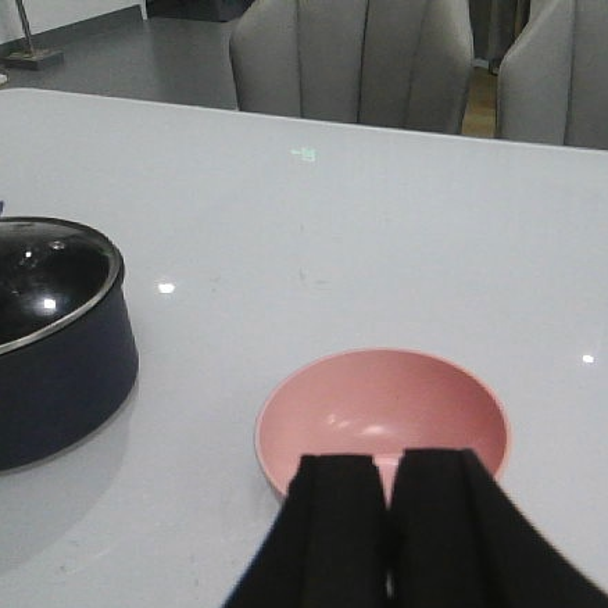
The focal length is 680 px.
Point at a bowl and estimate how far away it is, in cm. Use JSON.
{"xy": [383, 410], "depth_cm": 40.9}
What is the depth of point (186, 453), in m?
0.42
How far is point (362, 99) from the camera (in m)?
1.40
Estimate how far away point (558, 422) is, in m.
0.45
